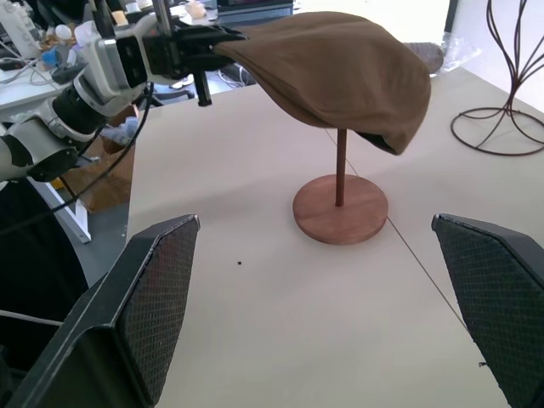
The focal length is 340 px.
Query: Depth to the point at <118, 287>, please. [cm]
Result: Its depth is about 6.2 centimeters.
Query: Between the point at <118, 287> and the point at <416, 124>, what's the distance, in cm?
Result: Close to 34.8 centimeters.
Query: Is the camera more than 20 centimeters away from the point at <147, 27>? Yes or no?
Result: Yes
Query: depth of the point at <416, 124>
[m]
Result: Somewhere near 0.345 meters.
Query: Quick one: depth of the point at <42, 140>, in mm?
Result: Depth: 385 millimeters.
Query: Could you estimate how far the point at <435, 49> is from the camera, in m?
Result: About 0.796 meters from the camera.
